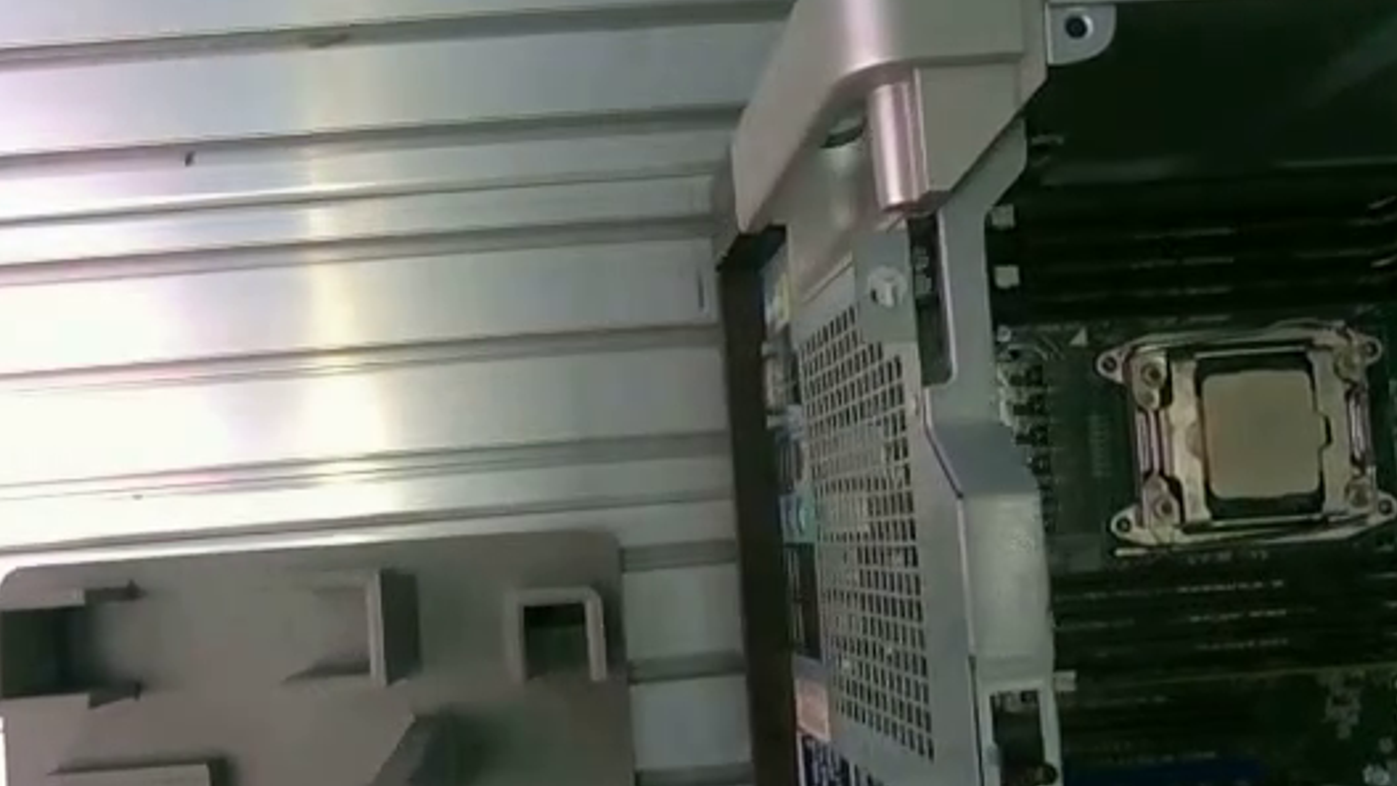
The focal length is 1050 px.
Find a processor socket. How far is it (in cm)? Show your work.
Location: (1250, 430)
Endpoints: (1137, 445), (1369, 426)
Span in pixels = sqrt((1369 - 1137)**2 + (445 - 426)**2) = 233 px
Real span ~ 8.3 cm
Depth = focal length * real span / span in pixels = 1050 * 8.3 / 233 = 37.4 cm
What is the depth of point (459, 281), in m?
0.377
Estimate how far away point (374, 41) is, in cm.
37.9
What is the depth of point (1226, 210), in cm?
36.4
